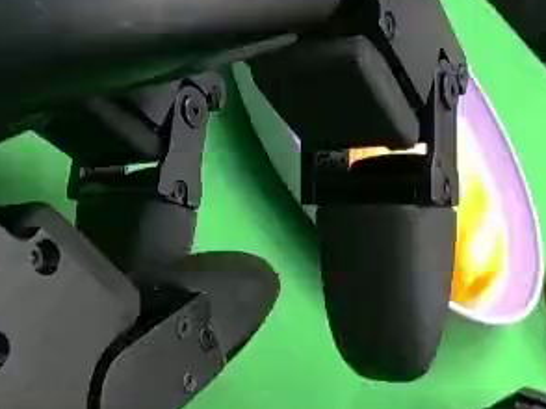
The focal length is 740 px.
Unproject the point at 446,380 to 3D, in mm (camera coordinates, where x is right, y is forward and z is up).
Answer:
(65, 269, -66)

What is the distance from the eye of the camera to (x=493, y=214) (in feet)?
0.91

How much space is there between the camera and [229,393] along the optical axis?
0.624ft

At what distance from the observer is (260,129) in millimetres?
238

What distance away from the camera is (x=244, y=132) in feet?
0.84

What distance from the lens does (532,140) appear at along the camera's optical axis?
1.680ft

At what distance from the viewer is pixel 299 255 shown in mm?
243

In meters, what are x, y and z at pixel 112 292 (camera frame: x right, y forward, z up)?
(-0.021, 0.099, -0.012)

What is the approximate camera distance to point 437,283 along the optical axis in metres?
0.14

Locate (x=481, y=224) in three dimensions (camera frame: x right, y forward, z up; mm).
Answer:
(78, 268, -7)

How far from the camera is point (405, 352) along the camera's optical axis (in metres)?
0.13

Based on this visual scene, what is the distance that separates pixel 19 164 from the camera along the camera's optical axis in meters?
0.18
